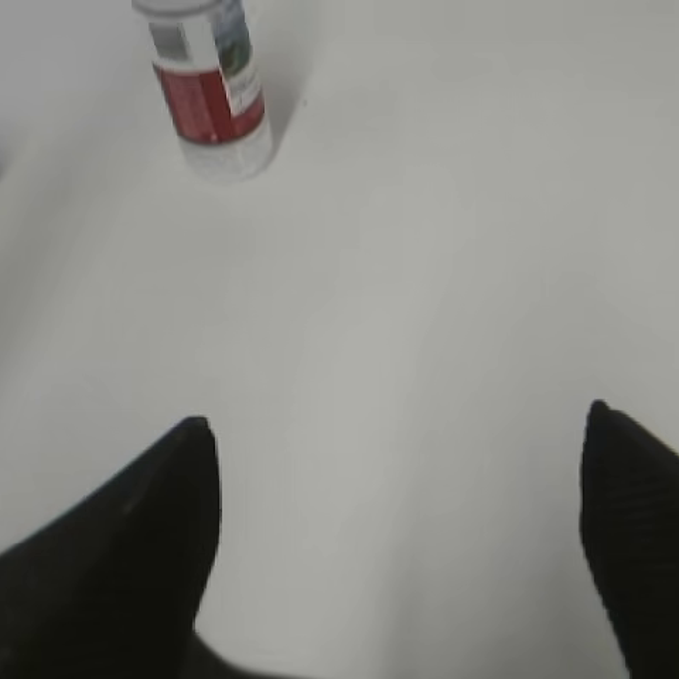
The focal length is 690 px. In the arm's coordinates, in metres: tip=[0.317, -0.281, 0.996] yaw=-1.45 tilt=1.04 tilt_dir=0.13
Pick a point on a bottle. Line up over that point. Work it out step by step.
Bottle: at (207, 84)
Where the gripper would land: (401, 671)
Error right in the image ≈ -0.112 m
Error up in the image ≈ 0.310 m
Image right, in the arm's axes = (cos(yaw), sin(yaw)) = (cos(-1.45), sin(-1.45)) = (0.121, -0.993)
Image up, in the arm's axes = (-sin(yaw), cos(yaw)) = (0.993, 0.121)
Move = error right × image right + error up × image up = -0.112 × (0.121, -0.993) + 0.310 × (0.993, 0.121) = (0.294, 0.149) m
New position = tip + move = (0.317, -0.281) + (0.294, 0.149) = (0.611, -0.132) m
Distance to move = √(0.294² + 0.149²) = 0.330 m
Lined up already (within 0.02 m)? 0.330 ≥ 0.02, so no
